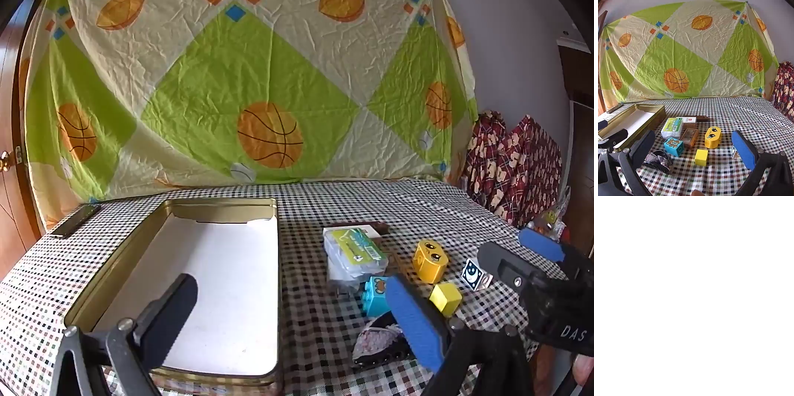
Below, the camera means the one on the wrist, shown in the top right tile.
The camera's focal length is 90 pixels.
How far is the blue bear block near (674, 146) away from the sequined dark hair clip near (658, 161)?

About 5 centimetres

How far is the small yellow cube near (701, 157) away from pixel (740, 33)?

About 69 centimetres

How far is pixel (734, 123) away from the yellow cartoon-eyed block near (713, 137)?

About 14 centimetres

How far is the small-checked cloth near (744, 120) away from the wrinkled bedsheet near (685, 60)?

About 44 centimetres

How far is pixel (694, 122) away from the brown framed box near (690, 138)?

About 7 centimetres

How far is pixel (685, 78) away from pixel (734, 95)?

About 33 centimetres

